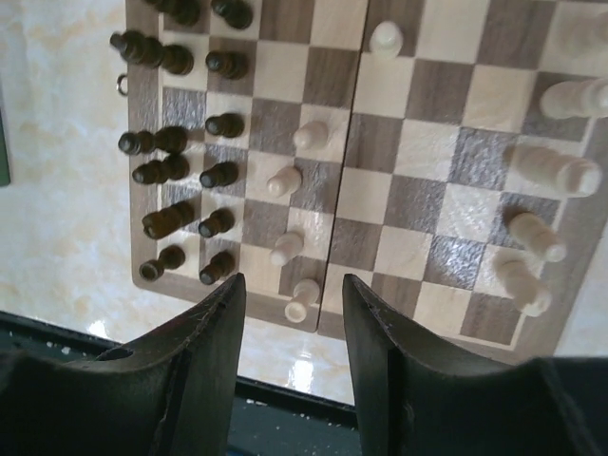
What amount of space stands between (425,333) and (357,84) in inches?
6.07

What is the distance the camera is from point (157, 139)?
0.21 metres

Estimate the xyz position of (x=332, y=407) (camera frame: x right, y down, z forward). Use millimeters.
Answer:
(24, 144, 303)

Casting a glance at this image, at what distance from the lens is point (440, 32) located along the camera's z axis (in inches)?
7.34

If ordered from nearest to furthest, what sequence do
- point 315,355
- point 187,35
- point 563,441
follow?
1. point 563,441
2. point 187,35
3. point 315,355

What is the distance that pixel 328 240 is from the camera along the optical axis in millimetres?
232

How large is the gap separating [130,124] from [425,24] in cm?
18.7

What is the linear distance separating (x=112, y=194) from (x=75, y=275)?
9.1 centimetres

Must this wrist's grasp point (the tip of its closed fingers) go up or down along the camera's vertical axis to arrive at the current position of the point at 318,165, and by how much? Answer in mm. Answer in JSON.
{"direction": "up", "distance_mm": 59}

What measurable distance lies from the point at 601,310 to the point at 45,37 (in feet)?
1.38

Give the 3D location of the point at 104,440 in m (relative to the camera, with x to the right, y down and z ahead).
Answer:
(-0.025, 0.026, 0.047)

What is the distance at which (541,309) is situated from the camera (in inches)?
7.01

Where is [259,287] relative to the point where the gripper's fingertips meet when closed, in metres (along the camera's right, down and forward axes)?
(-0.026, 0.018, 0.105)

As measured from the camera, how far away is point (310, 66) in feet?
0.67

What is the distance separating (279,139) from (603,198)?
0.582 ft

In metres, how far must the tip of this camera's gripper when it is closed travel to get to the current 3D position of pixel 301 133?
0.08

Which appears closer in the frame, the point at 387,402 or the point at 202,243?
the point at 387,402

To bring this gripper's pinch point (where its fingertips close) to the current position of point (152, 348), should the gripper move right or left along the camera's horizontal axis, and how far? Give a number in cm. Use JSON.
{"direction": "left", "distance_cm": 2.7}

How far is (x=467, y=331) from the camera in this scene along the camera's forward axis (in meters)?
0.23

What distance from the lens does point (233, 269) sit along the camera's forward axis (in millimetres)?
252

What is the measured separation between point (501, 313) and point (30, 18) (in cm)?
37.3

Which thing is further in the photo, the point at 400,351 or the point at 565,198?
the point at 565,198

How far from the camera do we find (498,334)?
0.23 meters

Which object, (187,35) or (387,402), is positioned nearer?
(387,402)

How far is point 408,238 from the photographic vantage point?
22.1 cm

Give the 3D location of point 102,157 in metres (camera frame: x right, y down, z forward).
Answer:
(-0.154, -0.056, 0.282)

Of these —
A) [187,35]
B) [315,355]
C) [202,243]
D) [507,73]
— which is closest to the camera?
[507,73]
